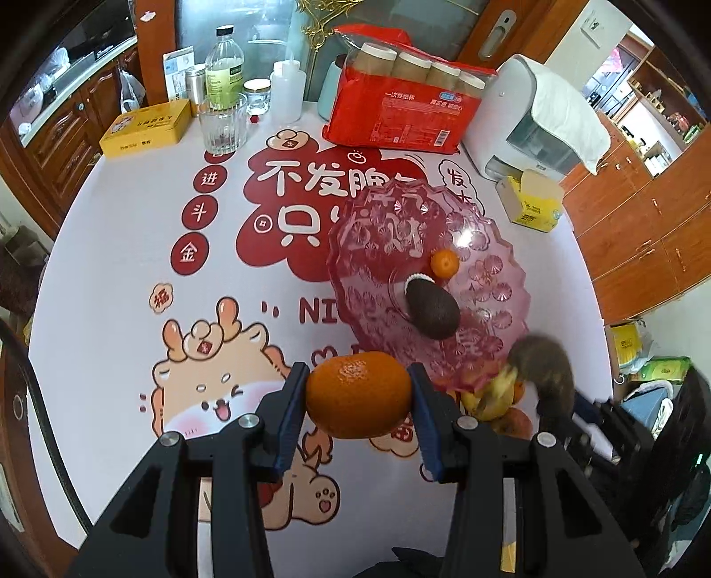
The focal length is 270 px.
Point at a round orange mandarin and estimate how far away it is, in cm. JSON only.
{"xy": [358, 394], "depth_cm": 9.4}
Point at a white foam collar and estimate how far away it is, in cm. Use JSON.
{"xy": [419, 275], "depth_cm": 34.0}
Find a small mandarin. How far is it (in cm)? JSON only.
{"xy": [445, 263], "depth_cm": 35.1}
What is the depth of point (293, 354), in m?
0.296
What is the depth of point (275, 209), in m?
0.357
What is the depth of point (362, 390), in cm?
9.5
